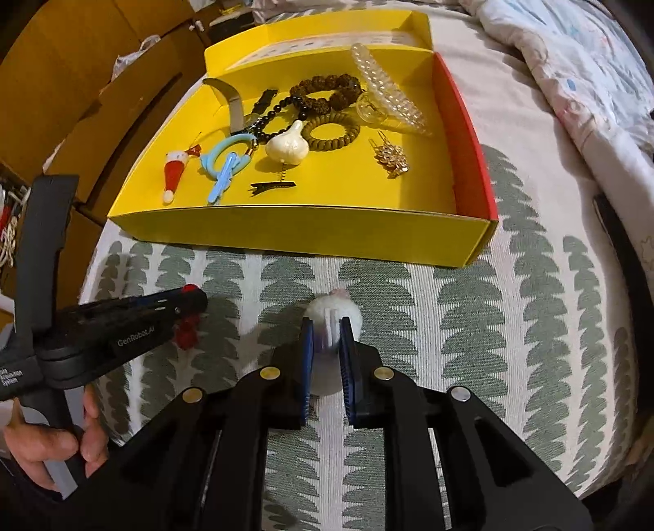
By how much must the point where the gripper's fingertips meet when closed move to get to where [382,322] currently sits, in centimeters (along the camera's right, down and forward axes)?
(3.7, 0.1, 2.5)

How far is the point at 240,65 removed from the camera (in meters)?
0.28

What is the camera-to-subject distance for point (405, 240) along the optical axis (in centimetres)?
13.6

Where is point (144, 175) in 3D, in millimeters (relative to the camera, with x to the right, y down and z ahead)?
(-209, -102, 230)

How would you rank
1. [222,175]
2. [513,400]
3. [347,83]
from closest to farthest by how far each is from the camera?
[513,400] → [222,175] → [347,83]

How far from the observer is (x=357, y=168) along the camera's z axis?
196 millimetres

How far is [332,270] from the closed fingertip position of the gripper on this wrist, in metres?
0.05

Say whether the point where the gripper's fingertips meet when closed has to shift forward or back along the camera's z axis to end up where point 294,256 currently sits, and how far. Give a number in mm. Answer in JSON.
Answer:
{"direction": "forward", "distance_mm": 59}

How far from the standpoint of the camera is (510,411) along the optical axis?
0.367 ft

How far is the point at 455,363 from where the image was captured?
0.14 meters

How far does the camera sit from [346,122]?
8.73 inches

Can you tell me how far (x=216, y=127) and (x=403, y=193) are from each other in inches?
10.86

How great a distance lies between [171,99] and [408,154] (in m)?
1.23

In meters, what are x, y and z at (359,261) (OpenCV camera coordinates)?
(0.024, -0.001, 0.168)

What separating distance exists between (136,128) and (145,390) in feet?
3.43

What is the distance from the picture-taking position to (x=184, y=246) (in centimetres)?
22.9

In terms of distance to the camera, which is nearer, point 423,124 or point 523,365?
point 523,365

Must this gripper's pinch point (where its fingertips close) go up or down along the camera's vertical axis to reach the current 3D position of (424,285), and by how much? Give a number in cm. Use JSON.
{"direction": "up", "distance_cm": 2.2}

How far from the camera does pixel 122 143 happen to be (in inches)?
26.68

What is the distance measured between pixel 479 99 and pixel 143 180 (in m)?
0.42

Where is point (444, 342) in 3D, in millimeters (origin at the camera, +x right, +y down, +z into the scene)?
(77, 50, 141)

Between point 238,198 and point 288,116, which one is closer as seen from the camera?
point 238,198

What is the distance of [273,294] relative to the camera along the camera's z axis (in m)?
0.18

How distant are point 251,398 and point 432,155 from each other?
8.46 inches

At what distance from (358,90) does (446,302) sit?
0.23m

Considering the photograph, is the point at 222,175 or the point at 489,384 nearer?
the point at 489,384

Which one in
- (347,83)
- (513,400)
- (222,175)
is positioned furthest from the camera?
(347,83)
